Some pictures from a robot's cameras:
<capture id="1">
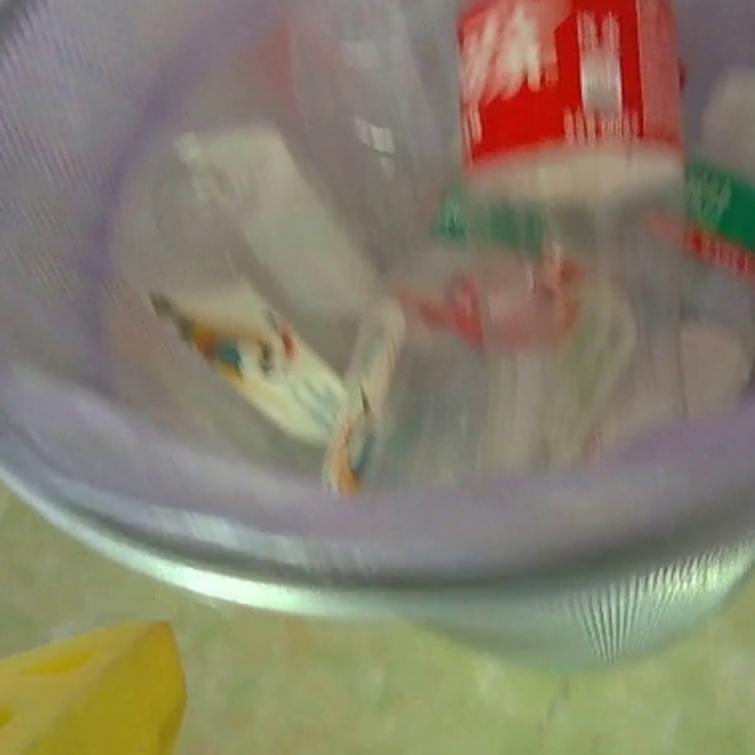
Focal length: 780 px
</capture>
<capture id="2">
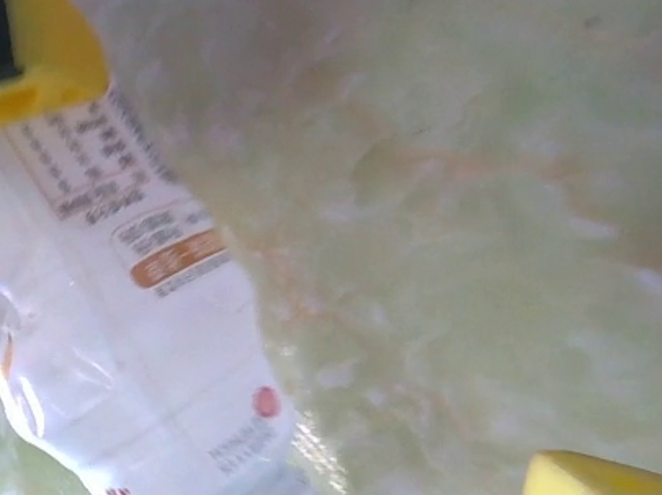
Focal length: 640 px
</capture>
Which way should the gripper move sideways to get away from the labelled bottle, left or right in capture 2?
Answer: Right
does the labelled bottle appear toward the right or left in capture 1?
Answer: Right
